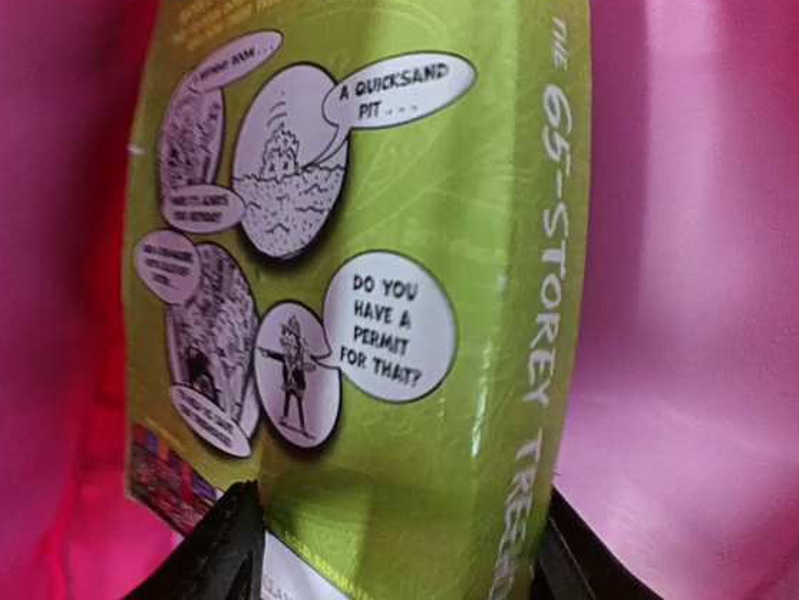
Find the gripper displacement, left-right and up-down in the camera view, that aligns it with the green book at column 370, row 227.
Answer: 0.1 in to the left / 2.4 in up
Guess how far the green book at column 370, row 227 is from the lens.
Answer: 2.7 in
